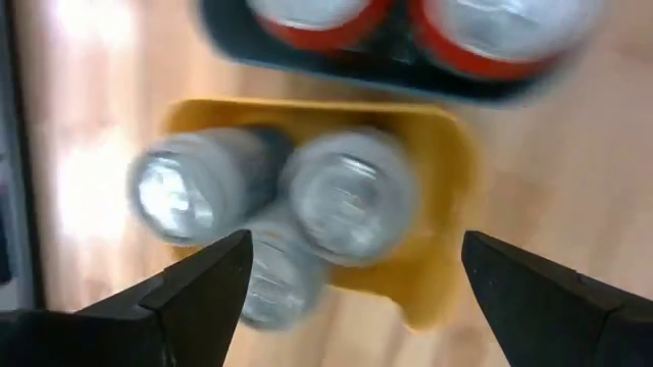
**Question:** How far the fingers are from the yellow tray at x=434, y=245, in centimeters?
**Answer:** 18.7

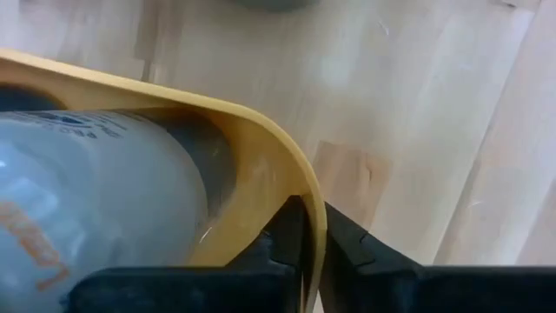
**Question:** How far the fingers are from the silver-grey can at x=88, y=209, in centimeters?
**Answer:** 7.1

